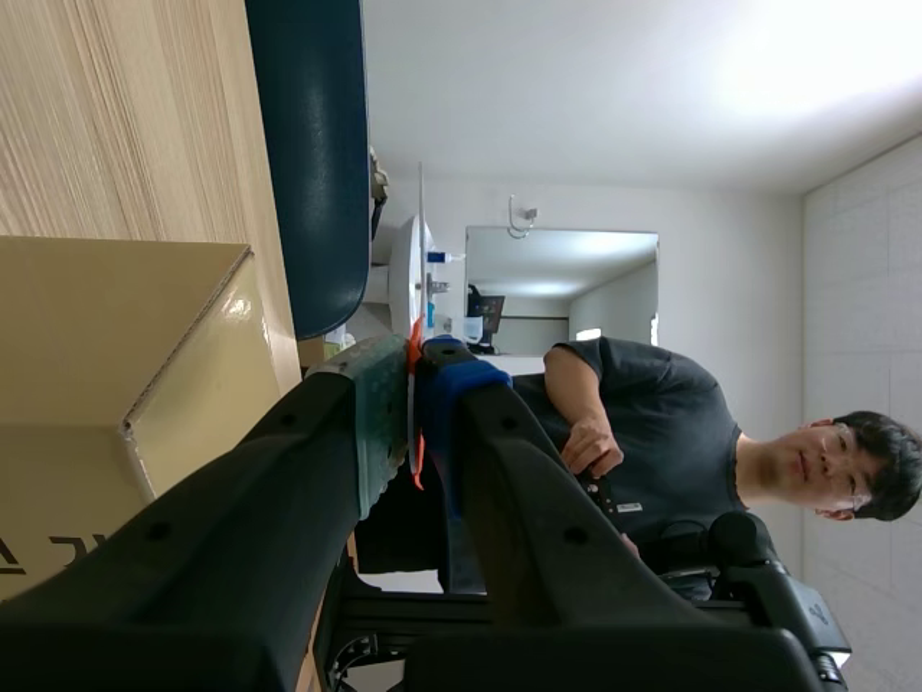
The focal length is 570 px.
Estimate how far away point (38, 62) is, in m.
0.23
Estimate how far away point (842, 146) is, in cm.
213.8
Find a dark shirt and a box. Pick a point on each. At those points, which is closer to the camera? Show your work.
Dark shirt: pixel (673, 426), depth ~ 109.3 cm
Box: pixel (136, 361), depth ~ 14.8 cm
Depths: 14.8 < 109.3
Closer to the camera: box
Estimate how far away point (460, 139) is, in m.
2.24
